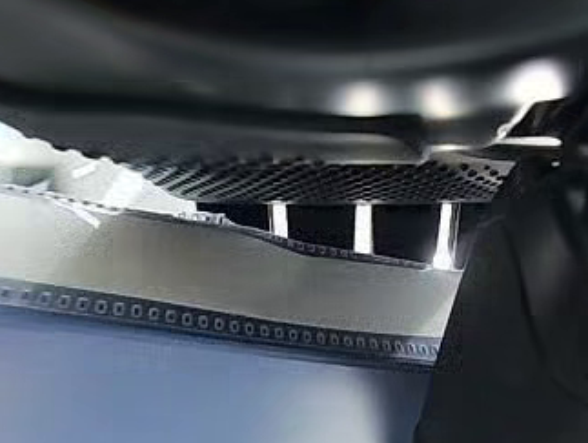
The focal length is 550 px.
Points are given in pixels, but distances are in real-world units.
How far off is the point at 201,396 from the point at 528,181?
2.70 inches

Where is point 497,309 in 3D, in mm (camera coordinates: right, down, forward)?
(25, 10, 64)

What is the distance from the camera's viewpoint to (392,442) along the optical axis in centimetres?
10.4

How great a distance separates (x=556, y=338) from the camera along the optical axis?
5.7 cm

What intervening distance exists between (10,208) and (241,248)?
40mm

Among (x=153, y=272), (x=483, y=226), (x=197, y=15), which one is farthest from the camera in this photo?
(x=153, y=272)

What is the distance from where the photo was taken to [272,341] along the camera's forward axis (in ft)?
0.31

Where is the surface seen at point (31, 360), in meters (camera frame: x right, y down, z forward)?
(-0.043, 0.024, 0.098)

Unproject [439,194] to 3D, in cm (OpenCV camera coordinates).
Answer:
(2.5, -0.5, 9.6)

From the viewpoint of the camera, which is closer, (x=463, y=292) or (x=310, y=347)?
(x=463, y=292)

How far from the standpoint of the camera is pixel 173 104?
6.4cm

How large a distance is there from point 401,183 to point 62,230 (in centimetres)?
6.2

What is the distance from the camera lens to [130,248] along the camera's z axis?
108mm

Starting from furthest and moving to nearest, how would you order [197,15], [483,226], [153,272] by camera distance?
[153,272] → [483,226] → [197,15]

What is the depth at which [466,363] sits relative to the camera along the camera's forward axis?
0.07 metres

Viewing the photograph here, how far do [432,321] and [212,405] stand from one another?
0.04m

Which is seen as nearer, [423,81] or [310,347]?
[423,81]

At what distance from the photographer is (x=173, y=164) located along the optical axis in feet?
0.28

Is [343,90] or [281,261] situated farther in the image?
[281,261]

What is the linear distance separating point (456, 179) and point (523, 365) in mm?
37

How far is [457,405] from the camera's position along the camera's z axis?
0.07m

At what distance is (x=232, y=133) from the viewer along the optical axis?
0.07m
